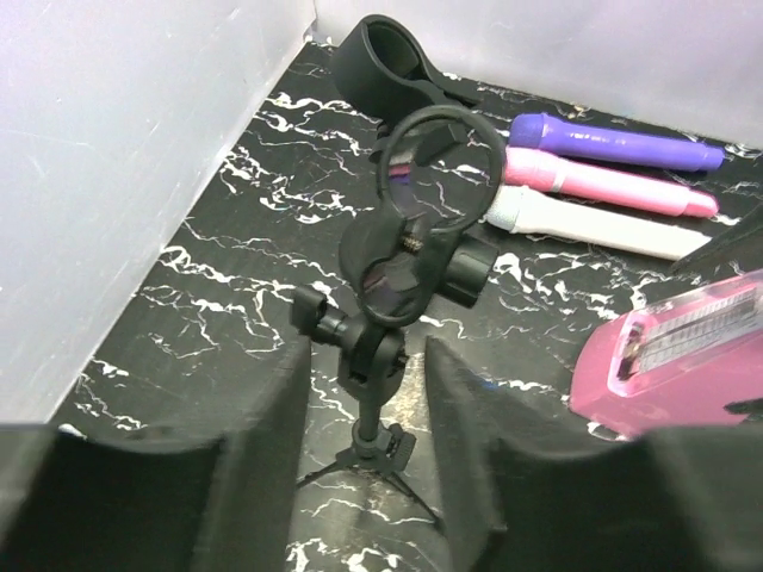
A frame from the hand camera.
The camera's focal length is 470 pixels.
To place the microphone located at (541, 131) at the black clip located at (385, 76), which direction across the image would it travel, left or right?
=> Left
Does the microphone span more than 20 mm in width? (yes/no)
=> Yes
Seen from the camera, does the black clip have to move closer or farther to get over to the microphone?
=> Farther
